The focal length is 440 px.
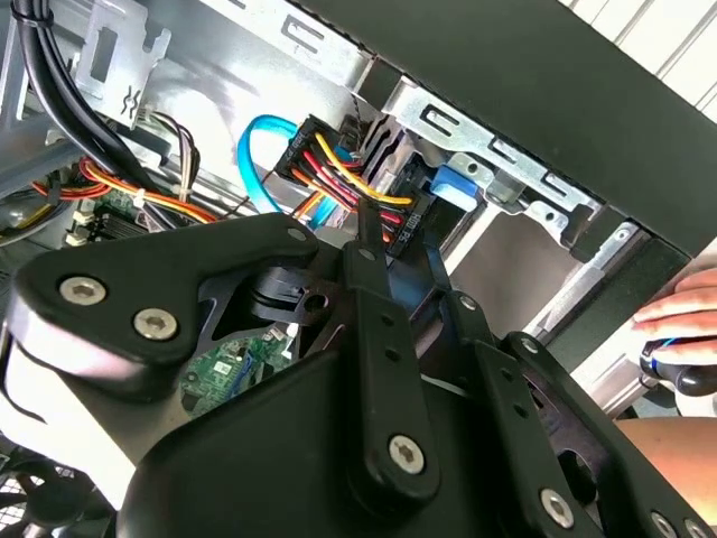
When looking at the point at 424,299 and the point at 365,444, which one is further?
the point at 424,299

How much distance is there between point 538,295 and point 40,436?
17.3 centimetres

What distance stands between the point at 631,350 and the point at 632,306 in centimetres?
27.6

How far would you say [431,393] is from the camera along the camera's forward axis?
0.090 meters

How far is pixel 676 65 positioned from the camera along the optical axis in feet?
0.949

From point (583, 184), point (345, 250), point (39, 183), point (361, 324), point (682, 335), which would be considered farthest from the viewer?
point (682, 335)

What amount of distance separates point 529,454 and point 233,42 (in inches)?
11.15

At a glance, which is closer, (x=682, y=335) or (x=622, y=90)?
(x=622, y=90)

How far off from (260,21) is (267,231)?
61mm

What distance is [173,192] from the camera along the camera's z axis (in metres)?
0.312

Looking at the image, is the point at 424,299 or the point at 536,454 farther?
the point at 424,299

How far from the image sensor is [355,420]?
0.070 meters

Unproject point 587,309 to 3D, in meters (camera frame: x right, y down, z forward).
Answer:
(0.086, 0.016, 0.165)

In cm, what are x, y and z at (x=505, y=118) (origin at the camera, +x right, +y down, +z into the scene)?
(4.4, -4.4, 13.0)

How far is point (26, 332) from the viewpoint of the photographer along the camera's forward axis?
0.064 meters

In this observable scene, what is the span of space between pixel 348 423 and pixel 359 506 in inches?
0.51

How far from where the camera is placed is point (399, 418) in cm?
7.1

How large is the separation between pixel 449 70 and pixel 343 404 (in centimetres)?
9.6

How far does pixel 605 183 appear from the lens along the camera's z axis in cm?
14.0

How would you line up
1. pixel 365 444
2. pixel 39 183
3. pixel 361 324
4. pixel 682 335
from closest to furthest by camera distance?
pixel 365 444 < pixel 361 324 < pixel 39 183 < pixel 682 335

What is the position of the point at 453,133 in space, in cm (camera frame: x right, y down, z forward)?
(3.0, -4.1, 13.7)

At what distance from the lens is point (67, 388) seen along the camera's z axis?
6.4cm

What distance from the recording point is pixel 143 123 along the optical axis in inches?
11.48
